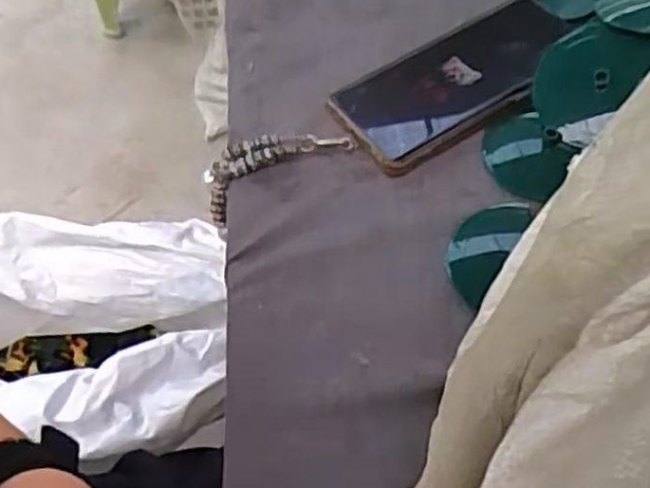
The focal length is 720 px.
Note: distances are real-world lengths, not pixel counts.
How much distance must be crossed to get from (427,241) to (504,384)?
0.091 meters

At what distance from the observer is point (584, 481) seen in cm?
28.3

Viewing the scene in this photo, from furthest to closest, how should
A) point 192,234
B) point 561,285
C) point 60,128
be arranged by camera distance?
point 60,128
point 192,234
point 561,285

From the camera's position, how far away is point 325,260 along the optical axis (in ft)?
1.252

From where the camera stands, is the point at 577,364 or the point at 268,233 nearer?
the point at 577,364

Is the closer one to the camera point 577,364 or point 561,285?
point 577,364

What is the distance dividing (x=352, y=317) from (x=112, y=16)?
1.556m

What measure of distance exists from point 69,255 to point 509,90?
0.426m

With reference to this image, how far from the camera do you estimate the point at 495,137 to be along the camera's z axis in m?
0.429

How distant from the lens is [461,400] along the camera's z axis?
0.973ft

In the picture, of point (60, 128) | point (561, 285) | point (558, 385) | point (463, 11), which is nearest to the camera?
point (558, 385)

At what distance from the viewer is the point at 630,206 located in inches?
11.13

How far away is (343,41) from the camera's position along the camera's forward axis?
1.557 ft

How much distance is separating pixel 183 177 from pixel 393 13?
106.0 centimetres

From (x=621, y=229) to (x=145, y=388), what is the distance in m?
0.343

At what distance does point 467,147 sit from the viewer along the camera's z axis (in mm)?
408

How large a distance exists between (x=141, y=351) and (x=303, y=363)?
0.204 meters

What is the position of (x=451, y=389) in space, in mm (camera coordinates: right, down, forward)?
(52, 60, 288)

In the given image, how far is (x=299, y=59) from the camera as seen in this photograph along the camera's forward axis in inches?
18.51

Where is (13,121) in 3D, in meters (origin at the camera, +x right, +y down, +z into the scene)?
(-0.653, -0.259, 1.606)

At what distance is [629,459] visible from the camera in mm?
289

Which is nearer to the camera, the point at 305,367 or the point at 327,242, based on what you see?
the point at 305,367

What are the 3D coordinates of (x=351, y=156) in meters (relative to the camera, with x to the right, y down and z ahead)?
(0.016, -0.051, 0.421)
